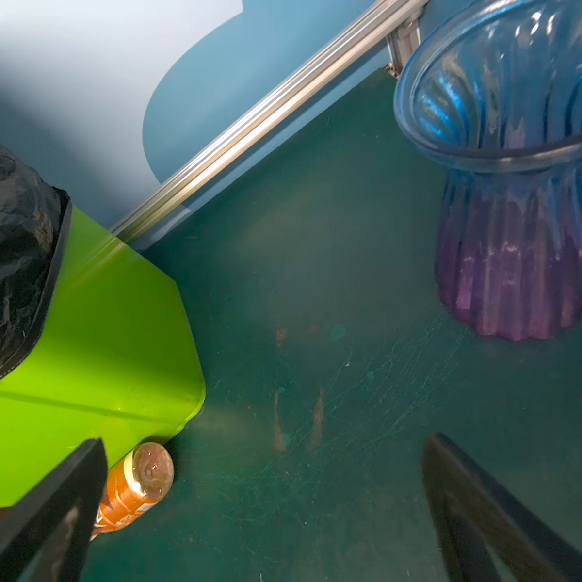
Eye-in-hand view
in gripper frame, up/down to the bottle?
down 24.9 centimeters
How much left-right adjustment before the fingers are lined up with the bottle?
left 11.5 centimeters
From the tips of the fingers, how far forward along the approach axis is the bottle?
about 15.0 centimeters
